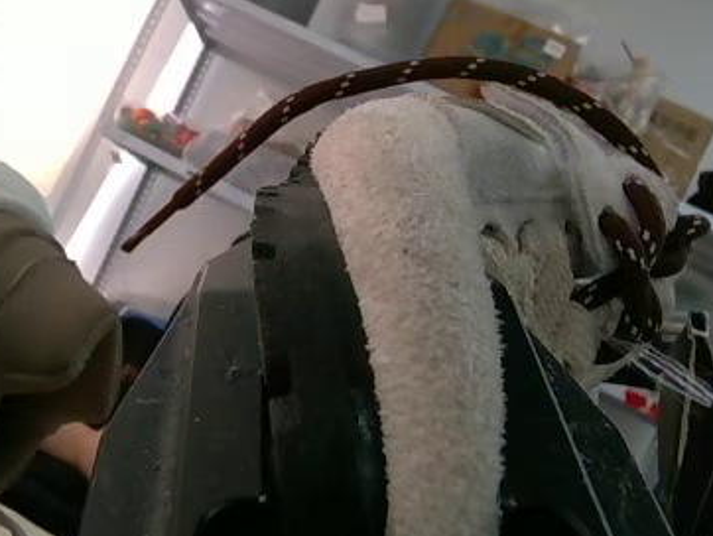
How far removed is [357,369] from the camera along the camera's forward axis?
63 millimetres

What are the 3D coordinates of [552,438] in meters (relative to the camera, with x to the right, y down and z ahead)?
(0.015, 0.013, 0.064)

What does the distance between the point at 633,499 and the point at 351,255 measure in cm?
2.9

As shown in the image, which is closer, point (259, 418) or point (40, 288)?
point (259, 418)

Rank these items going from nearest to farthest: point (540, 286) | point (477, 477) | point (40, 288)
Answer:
1. point (477, 477)
2. point (540, 286)
3. point (40, 288)

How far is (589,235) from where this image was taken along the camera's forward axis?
11.2 centimetres

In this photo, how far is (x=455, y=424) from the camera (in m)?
0.06

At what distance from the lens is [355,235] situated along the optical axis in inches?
2.69

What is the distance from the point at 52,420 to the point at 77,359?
33 millimetres

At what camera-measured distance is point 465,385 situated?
61 mm

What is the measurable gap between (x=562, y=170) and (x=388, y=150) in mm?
46

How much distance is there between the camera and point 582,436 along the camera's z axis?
0.07 m

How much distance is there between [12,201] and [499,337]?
204mm

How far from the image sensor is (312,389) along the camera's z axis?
62 millimetres

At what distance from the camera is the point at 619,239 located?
0.385 feet

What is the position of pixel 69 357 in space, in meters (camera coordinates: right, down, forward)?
(-0.074, 0.023, 0.195)

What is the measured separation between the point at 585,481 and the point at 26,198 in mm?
223

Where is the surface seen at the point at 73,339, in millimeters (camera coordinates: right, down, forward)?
(-74, 19, 198)

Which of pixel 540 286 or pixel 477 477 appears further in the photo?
pixel 540 286

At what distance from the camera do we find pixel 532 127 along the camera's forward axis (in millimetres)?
109

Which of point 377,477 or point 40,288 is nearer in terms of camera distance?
point 377,477

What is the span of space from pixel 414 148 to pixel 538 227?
40 millimetres

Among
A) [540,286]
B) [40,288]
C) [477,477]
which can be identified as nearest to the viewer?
[477,477]
